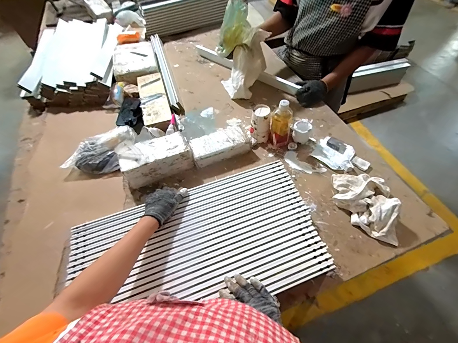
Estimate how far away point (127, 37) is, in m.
1.186
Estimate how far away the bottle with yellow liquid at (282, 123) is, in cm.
78.1
